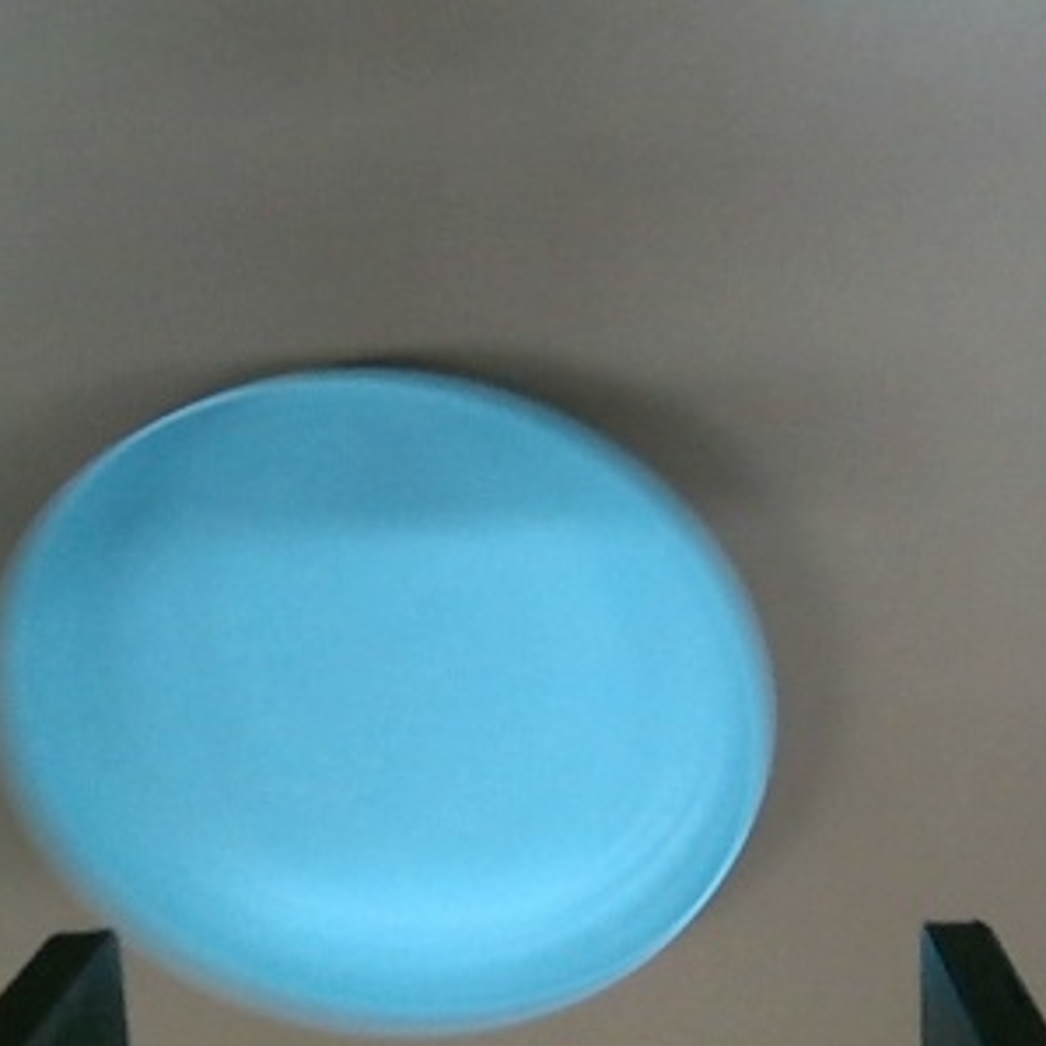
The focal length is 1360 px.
Query: Is the breadth of the blue plate smaller than 100 mm?
Result: nope
Query: Checking: how far is the blue plate from my camera right now?
Result: about 377 mm
